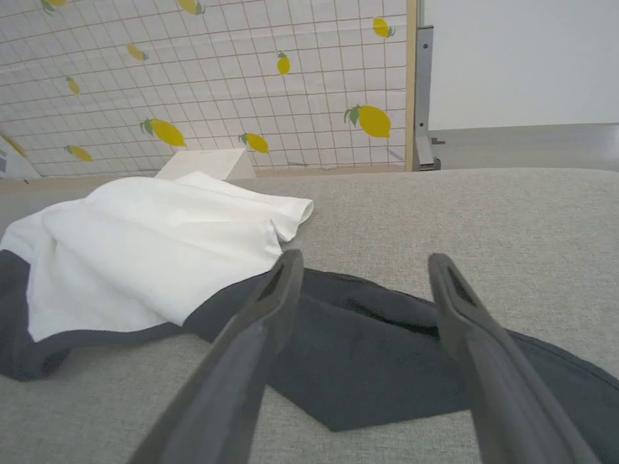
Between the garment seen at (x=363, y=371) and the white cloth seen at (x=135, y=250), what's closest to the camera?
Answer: That's the garment.
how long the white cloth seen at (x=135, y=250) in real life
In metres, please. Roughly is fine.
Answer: Roughly 0.23 metres at its longest.
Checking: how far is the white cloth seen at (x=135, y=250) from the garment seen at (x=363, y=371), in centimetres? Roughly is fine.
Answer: ~20 centimetres
